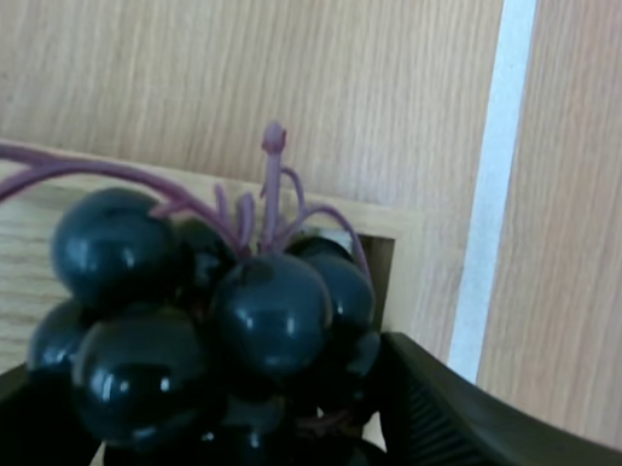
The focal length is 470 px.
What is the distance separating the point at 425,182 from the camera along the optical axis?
13.9 cm

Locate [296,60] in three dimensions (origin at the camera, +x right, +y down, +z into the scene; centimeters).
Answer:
(-0.4, -4.7, 12.6)

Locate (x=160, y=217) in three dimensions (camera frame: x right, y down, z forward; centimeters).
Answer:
(-2.7, -0.3, 8.2)

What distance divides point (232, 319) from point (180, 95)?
0.068 metres

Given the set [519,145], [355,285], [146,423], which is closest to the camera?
[146,423]

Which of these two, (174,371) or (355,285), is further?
(355,285)

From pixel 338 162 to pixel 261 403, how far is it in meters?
0.071

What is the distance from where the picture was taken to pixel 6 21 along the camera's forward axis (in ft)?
0.358

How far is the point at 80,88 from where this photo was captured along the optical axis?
11.5cm

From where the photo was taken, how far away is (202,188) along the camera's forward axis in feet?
0.324

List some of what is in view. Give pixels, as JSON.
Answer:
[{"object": "thin purplish stem", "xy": [77, 170]}]

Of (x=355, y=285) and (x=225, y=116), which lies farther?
(x=225, y=116)

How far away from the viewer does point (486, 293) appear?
0.484 ft

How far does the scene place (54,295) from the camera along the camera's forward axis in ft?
0.361

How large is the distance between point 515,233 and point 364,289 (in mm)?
70

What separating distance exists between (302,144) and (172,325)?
68 millimetres

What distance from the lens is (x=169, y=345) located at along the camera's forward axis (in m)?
0.076

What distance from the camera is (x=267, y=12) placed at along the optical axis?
123 millimetres
